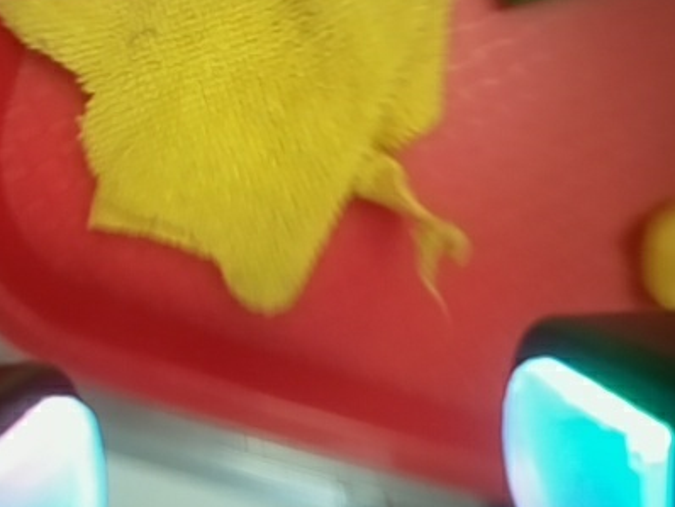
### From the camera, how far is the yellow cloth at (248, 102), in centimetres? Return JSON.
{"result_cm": 12.0}

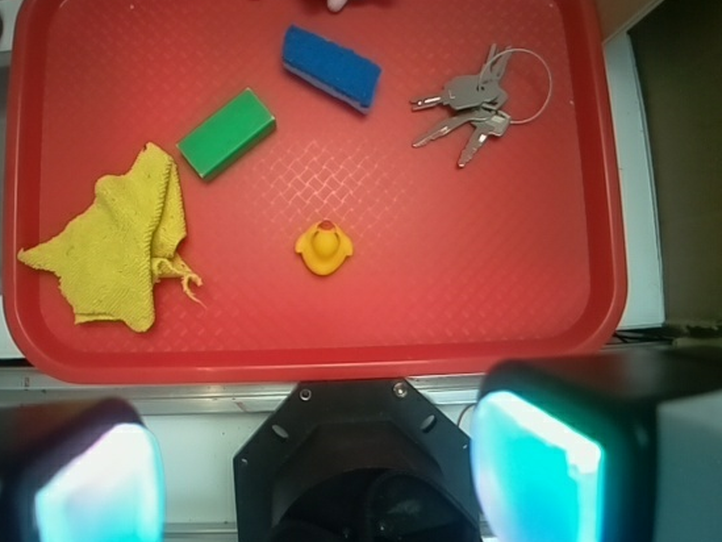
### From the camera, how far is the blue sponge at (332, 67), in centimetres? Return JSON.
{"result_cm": 27.4}

